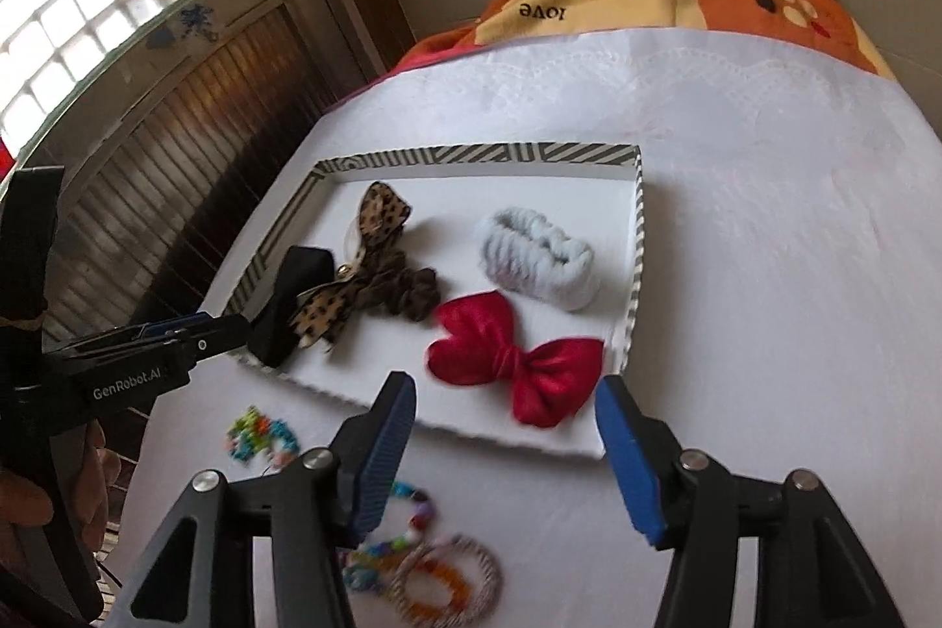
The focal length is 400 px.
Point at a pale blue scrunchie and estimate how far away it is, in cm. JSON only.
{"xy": [539, 258], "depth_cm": 22.9}
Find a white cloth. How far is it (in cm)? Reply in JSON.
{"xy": [780, 225], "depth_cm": 24.7}
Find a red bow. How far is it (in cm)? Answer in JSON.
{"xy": [520, 355], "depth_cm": 22.3}
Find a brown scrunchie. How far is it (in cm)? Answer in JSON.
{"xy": [371, 284], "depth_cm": 27.5}
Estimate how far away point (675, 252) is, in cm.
26.0
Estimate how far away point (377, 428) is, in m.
0.088
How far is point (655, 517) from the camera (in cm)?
6.4
